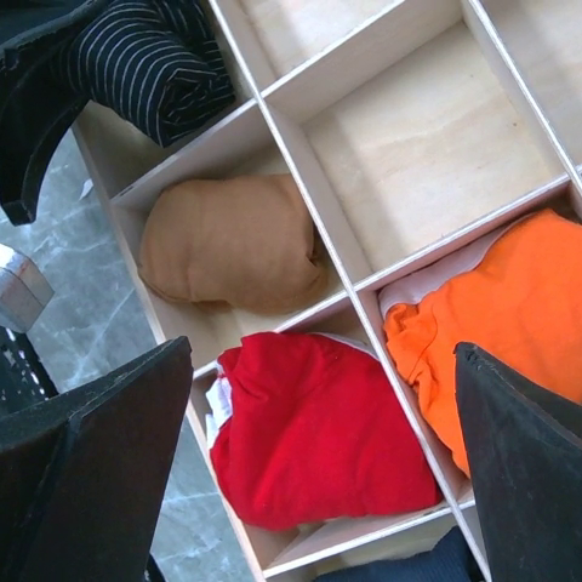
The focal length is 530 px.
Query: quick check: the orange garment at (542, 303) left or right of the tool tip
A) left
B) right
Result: B)
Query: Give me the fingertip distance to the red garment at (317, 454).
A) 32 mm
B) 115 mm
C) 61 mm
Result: B)
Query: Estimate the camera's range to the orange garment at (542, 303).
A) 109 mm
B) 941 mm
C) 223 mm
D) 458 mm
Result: C)
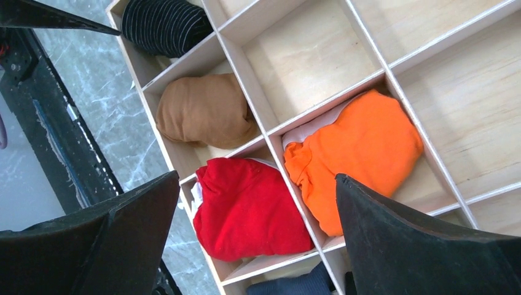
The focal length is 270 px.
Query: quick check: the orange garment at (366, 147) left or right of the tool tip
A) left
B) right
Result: B)
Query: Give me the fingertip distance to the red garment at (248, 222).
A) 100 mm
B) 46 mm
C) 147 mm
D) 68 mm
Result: A)
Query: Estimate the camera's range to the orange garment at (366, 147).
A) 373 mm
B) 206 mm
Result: B)
